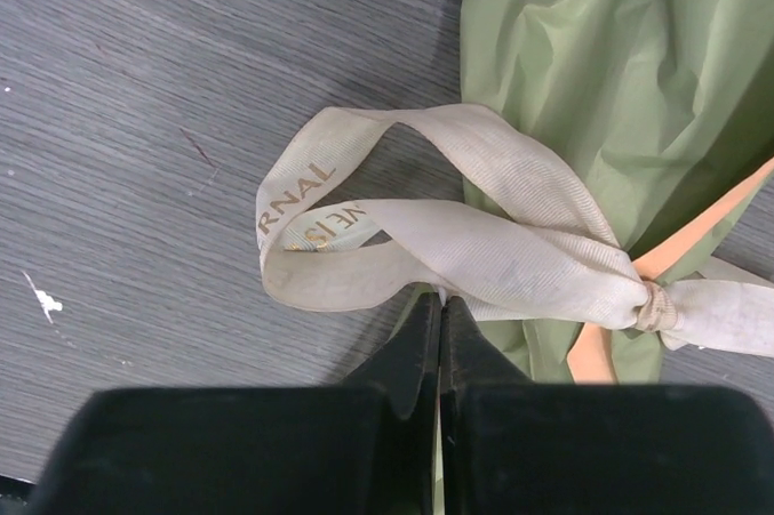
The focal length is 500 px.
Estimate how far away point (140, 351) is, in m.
0.208
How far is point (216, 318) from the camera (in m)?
0.204
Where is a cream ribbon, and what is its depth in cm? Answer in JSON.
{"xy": [485, 241], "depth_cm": 13.8}
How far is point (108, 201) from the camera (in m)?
0.186
